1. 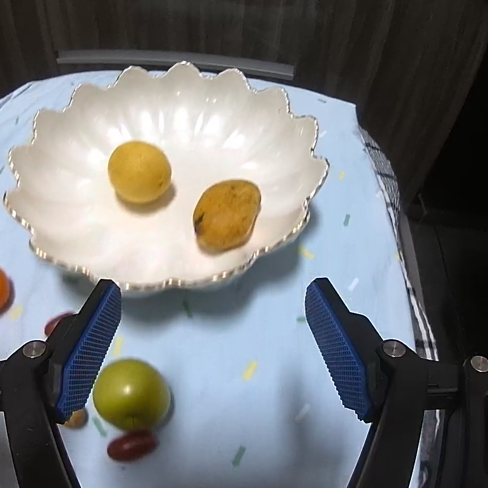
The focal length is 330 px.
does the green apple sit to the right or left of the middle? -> left
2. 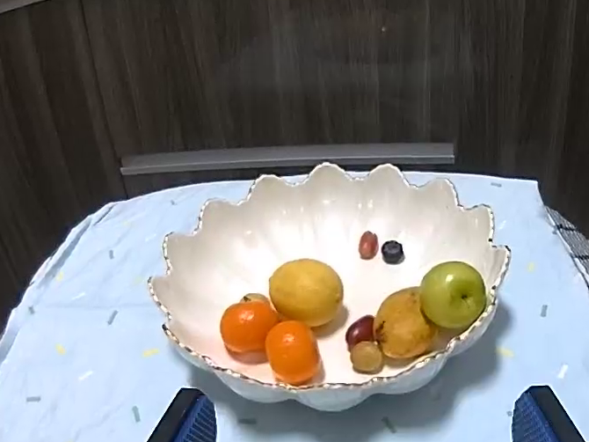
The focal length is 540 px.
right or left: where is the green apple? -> right
